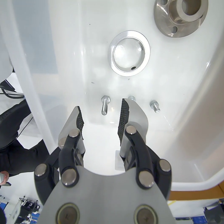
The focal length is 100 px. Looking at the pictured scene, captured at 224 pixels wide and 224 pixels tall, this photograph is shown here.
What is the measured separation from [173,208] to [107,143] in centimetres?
437.8

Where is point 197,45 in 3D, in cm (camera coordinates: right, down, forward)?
(10.5, -8.1, 11.7)

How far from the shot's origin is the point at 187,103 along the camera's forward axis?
6.43 inches

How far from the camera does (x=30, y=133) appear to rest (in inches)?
50.30

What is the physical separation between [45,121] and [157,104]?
0.491ft

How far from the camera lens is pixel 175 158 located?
166 millimetres

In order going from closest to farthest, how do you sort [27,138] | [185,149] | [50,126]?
1. [50,126]
2. [185,149]
3. [27,138]

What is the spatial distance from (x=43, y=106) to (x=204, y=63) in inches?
7.50

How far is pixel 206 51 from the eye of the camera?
120 millimetres

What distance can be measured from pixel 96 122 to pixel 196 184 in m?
0.177

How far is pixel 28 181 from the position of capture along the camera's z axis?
7.829 feet

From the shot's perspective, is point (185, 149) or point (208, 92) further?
point (185, 149)

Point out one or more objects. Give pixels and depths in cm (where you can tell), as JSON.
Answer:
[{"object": "flat metal ring", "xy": [129, 53]}, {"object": "white bin", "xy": [192, 102], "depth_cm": 16.0}, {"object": "silver bolt", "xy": [105, 104], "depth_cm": 15.4}, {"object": "metal flange", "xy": [180, 17], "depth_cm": 8.6}]

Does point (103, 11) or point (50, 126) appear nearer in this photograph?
point (50, 126)

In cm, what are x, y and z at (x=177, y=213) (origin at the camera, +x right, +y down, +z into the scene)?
(224.1, 347.7, 332.3)

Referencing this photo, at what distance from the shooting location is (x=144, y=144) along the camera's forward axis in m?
0.078

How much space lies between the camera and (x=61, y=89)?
162 mm

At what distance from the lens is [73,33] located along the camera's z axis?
0.117m
